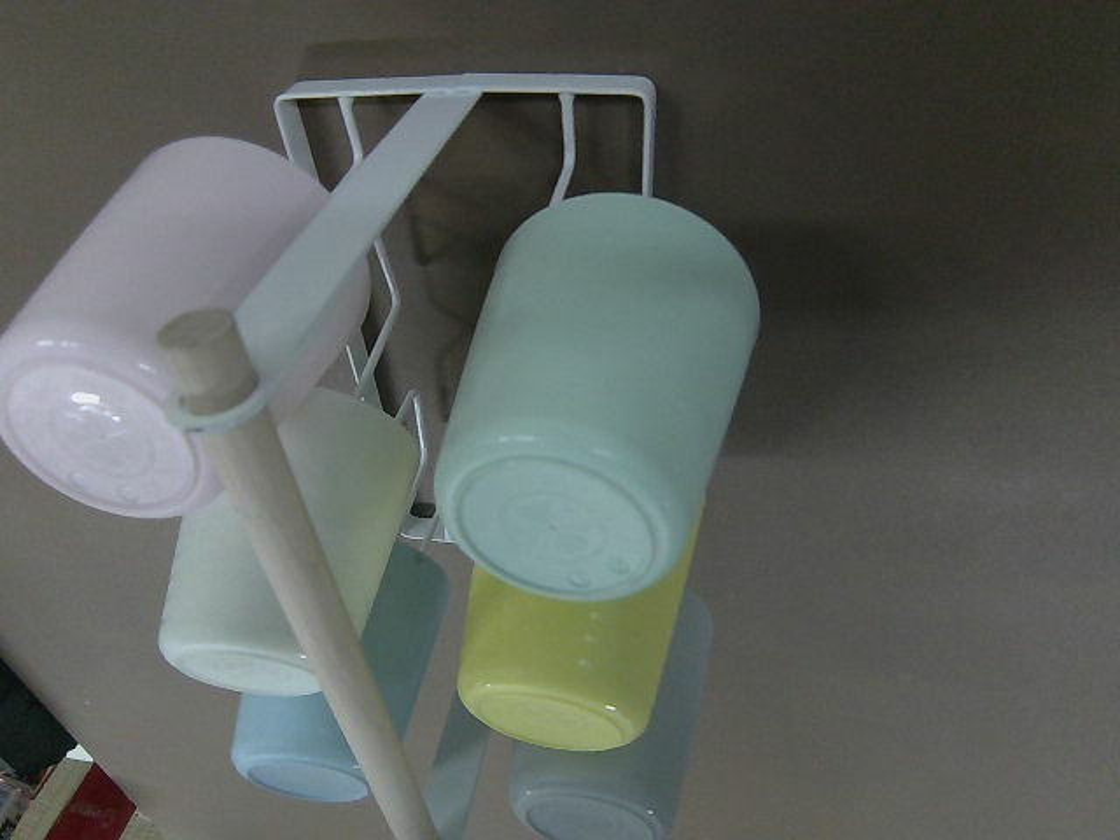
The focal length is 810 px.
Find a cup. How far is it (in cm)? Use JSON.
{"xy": [613, 345], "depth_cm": 17.3}
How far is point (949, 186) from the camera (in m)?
0.270
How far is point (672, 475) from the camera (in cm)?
16.4
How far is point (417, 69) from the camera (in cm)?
27.7
